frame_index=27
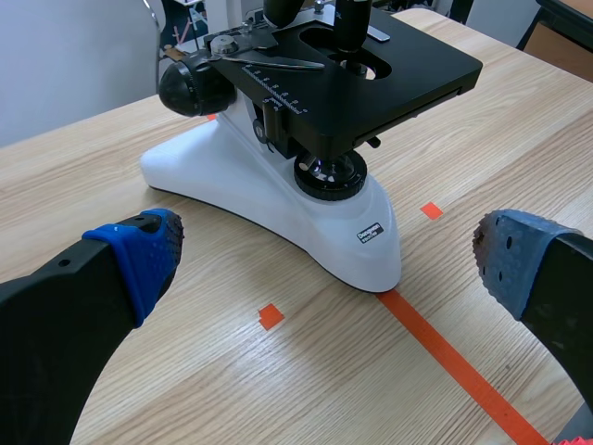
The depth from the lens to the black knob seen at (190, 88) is 309 mm.
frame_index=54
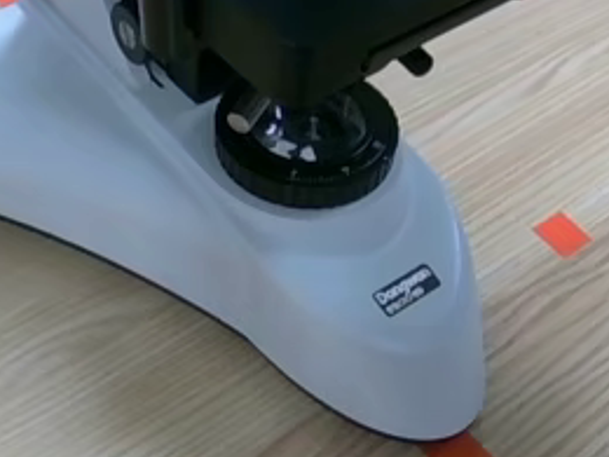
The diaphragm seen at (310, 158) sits 313 mm from the camera.
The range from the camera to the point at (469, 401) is 332 mm.
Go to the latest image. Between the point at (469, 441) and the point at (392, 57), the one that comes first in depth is the point at (392, 57).
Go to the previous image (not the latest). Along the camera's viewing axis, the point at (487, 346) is 313 mm out.
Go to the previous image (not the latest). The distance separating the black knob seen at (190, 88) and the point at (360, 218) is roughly 183 mm.
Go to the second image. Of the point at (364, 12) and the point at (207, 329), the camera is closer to the point at (364, 12).
